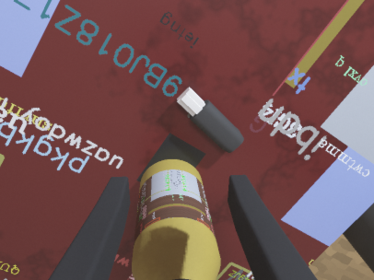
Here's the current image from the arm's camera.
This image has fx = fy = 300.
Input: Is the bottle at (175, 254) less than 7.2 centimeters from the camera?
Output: No
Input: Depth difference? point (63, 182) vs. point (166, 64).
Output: 3.1 centimeters
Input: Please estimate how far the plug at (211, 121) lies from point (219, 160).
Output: 4.1 centimeters
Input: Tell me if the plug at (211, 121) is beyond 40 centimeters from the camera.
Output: No
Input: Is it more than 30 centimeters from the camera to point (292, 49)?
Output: No
